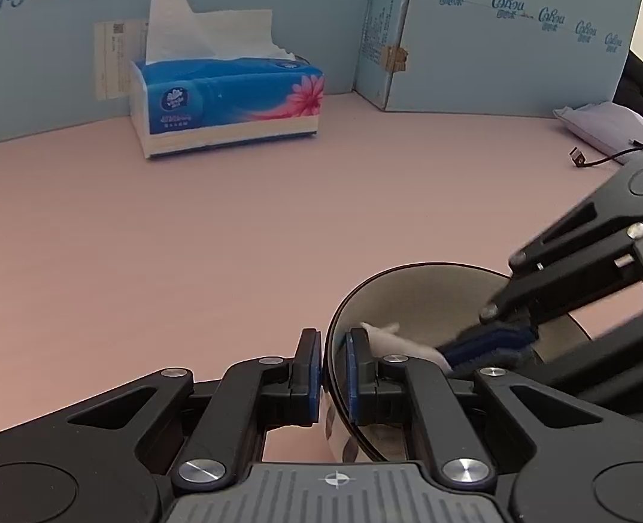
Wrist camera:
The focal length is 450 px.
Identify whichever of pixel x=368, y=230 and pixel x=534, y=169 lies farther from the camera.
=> Between pixel x=368, y=230 and pixel x=534, y=169, the greater distance from the camera belongs to pixel x=534, y=169.
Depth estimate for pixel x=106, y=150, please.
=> Pixel x=106, y=150 has a depth from the camera of 34.0 centimetres.
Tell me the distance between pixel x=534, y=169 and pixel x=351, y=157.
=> The real-world distance between pixel x=534, y=169 and pixel x=351, y=157 is approximately 20.4 centimetres.
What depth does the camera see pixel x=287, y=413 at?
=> Looking through the camera, pixel x=287, y=413 is about 10.9 centimetres away.
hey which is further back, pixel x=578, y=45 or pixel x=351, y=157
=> Between pixel x=578, y=45 and pixel x=351, y=157, the greater distance from the camera belongs to pixel x=578, y=45.
